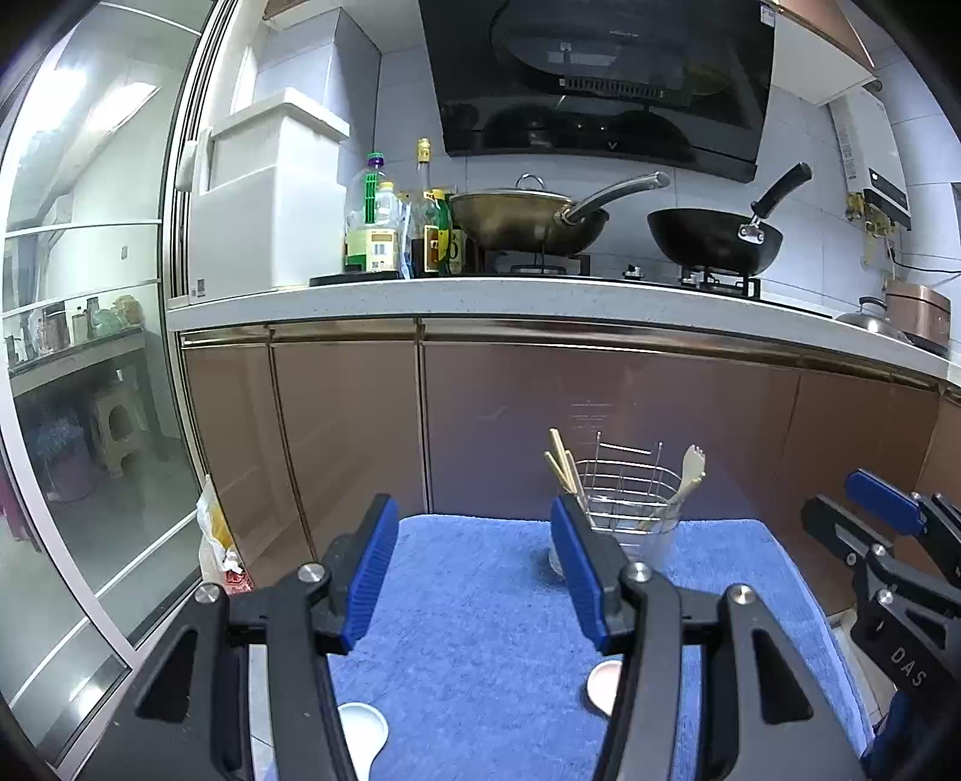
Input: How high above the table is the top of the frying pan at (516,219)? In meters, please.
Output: Its top is 0.482 metres up.
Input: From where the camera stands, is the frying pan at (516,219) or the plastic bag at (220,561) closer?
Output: The frying pan is closer to the camera.
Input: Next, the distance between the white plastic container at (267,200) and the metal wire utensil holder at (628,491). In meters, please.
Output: Approximately 0.695 metres.
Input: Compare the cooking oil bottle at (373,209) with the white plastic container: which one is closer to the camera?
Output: The white plastic container is closer.
